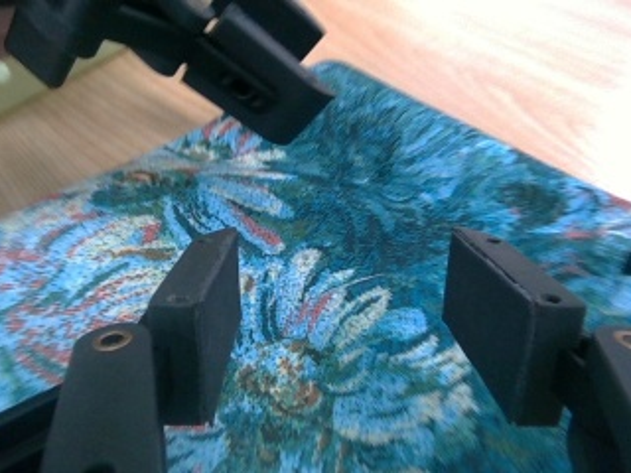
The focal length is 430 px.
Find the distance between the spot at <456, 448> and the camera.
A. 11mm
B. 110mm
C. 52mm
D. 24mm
B. 110mm

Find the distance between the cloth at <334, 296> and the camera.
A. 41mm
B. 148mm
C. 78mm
B. 148mm

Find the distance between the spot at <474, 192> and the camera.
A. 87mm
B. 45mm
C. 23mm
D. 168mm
D. 168mm

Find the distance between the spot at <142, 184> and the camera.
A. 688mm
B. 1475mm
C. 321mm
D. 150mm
D. 150mm

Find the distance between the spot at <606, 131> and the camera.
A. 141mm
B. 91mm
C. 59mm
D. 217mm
D. 217mm

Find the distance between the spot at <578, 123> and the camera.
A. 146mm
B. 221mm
B. 221mm

